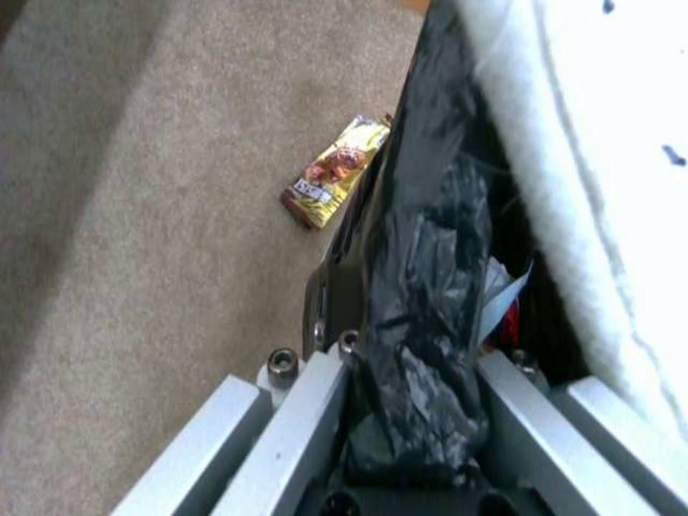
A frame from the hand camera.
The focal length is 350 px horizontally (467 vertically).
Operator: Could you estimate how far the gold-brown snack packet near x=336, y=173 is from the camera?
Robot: About 52.5 cm.
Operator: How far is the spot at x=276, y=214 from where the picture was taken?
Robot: About 50.0 cm.
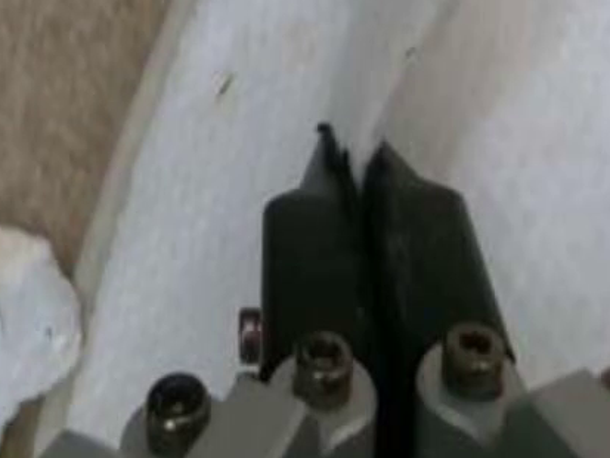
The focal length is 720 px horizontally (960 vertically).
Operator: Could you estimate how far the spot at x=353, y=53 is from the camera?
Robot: About 15.1 cm.
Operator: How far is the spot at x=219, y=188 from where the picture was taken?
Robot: About 15.5 cm.
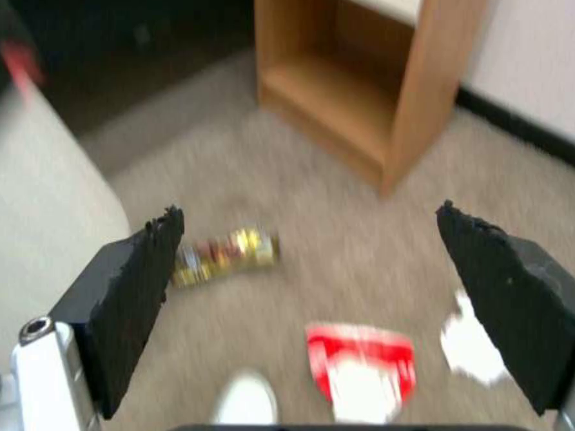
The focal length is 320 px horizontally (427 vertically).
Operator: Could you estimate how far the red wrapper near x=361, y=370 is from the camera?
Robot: About 45.1 cm.
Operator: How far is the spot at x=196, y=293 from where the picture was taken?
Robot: About 55.7 cm.
